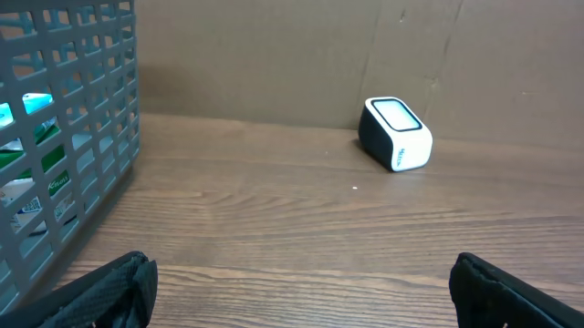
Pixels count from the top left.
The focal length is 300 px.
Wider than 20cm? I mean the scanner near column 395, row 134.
No.

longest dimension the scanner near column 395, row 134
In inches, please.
Probably 5.7in.

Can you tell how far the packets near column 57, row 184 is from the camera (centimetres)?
Close to 23.3cm.

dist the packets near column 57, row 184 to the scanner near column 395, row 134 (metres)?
About 0.432m.

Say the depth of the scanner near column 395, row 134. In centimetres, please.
It's 47.5cm away.

